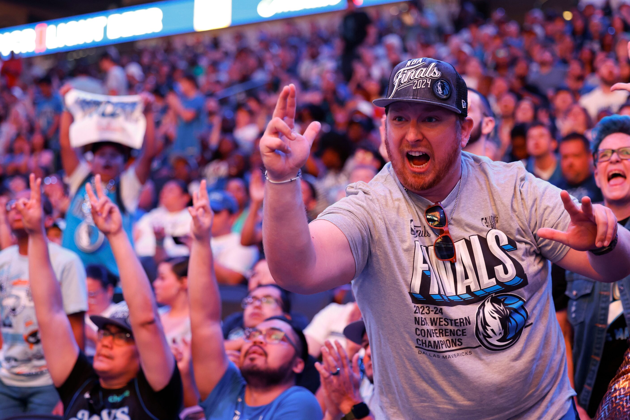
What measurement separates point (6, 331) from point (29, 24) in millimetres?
12954

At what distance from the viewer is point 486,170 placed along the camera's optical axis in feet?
5.94

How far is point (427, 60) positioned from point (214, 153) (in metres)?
5.73

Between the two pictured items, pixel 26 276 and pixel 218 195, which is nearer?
pixel 26 276

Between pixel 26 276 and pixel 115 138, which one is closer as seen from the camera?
pixel 26 276

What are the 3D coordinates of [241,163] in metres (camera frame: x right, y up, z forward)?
(-0.80, 0.51, 6.35)

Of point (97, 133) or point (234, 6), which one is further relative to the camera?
point (234, 6)

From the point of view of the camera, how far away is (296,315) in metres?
3.59

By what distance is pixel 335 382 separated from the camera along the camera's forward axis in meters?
2.41

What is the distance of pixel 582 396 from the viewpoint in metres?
2.42

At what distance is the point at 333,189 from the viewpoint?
4934 mm

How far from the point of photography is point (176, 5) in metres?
12.2

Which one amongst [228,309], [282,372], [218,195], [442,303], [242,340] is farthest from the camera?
[218,195]

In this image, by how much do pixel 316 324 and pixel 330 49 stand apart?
824 cm

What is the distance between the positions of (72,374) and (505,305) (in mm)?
2287

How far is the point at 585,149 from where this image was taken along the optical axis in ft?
12.2

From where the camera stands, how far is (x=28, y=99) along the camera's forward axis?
35.0ft

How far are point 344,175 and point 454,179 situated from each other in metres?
3.49

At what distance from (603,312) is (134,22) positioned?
12.4m

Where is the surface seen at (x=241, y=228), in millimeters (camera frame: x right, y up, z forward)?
(-673, -167, 5320)

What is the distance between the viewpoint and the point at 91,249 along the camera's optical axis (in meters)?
4.23

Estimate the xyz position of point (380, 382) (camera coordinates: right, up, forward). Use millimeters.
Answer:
(196, -517, 1746)

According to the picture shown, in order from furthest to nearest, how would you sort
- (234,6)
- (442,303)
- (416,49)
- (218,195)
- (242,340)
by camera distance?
(234,6)
(416,49)
(218,195)
(242,340)
(442,303)
